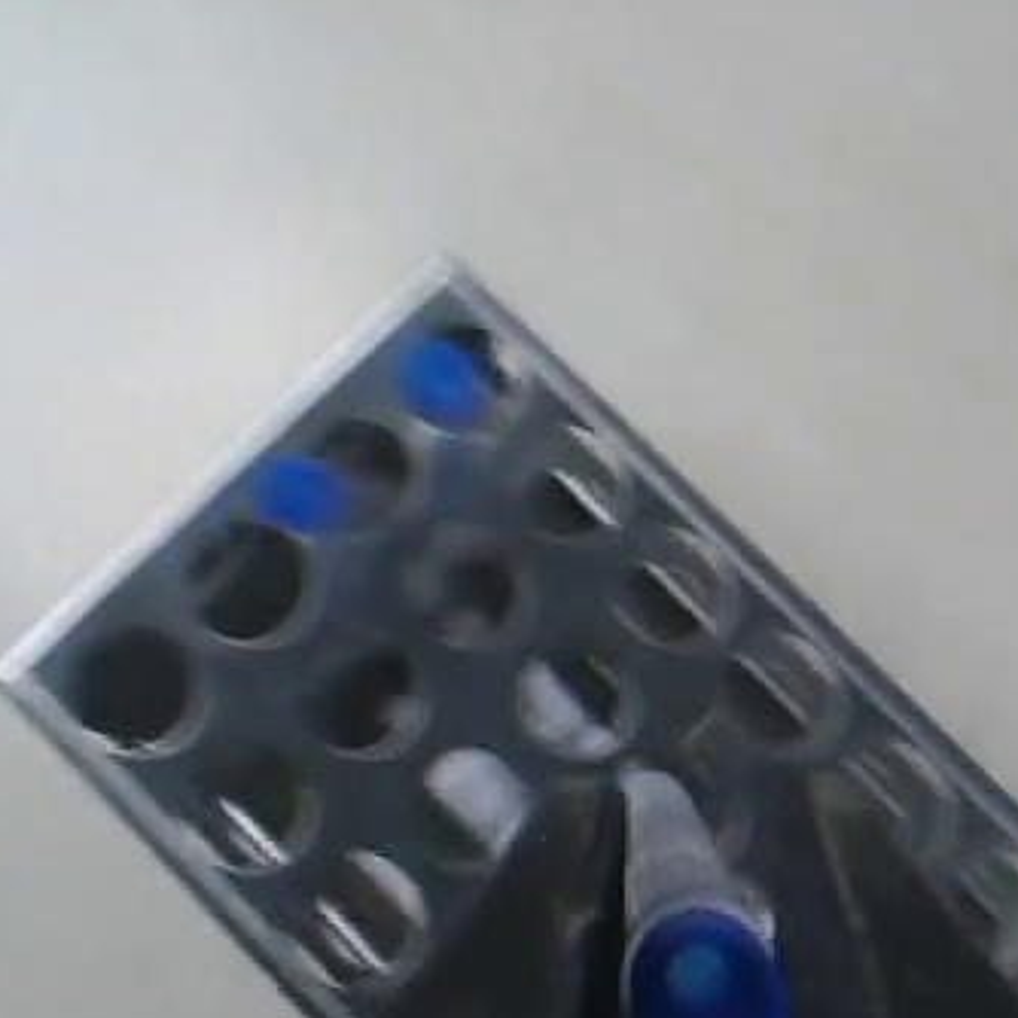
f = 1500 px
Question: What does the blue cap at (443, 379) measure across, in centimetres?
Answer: 1.8 centimetres.

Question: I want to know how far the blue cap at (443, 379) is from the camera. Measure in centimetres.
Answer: 26.7 centimetres.

